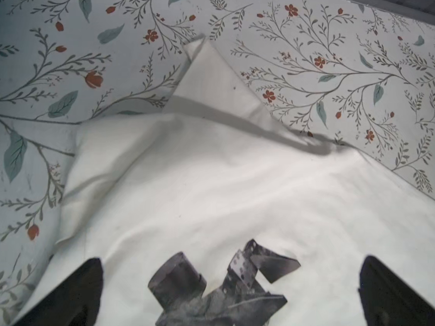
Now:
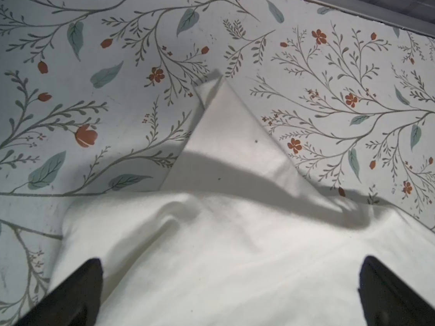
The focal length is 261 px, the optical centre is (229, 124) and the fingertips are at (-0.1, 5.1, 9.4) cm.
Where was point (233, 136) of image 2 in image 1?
[215, 84]
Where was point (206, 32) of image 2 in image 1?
[193, 3]
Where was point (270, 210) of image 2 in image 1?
[243, 131]
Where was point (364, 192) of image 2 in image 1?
[330, 137]
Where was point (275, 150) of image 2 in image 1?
[251, 96]
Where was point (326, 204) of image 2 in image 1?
[294, 138]
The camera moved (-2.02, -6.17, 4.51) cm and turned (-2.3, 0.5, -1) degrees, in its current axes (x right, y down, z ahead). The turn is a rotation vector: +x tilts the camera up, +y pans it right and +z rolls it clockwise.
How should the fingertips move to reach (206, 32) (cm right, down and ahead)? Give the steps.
In image 1: (193, 3)
Lens distortion: small, but non-square pixels can throw off triangulation
Depth ≈ 25.7 cm
Right of the camera ≈ -2.3 cm
Down from the camera ≈ -8.5 cm
Offset = (right, down, depth) − fingertips = (-2.3, -8.5, 25.7) − (-0.1, 5.1, 9.4) = (-2.2, -13.6, 16.3) cm
Would the fingertips close on that exact spot? no
